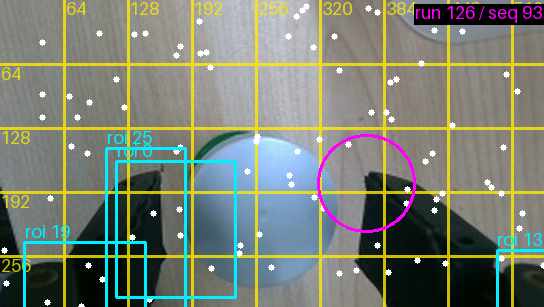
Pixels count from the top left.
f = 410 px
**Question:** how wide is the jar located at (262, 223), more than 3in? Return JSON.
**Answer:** {"value": false}

